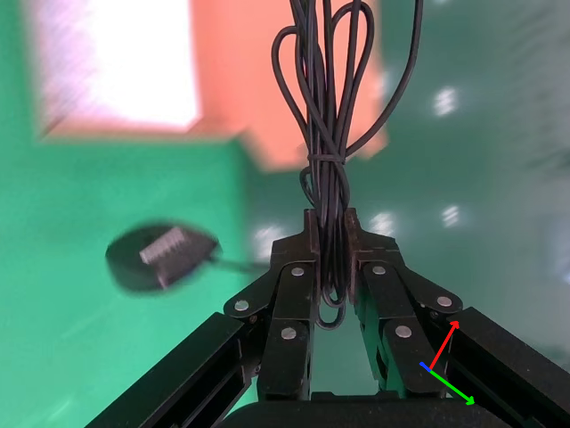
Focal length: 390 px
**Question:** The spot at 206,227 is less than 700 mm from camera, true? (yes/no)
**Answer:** Yes.

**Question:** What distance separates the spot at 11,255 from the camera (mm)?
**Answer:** ~347 mm.

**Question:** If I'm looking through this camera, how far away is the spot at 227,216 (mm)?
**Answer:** ~489 mm.

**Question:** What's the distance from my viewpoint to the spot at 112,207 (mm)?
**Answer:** ~401 mm.

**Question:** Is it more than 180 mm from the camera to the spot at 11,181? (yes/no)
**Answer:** Yes.

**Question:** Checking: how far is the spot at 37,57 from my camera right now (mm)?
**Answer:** ~357 mm.

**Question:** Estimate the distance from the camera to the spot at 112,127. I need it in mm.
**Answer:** ~394 mm.

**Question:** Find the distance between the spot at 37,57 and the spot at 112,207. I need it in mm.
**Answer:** ~147 mm.

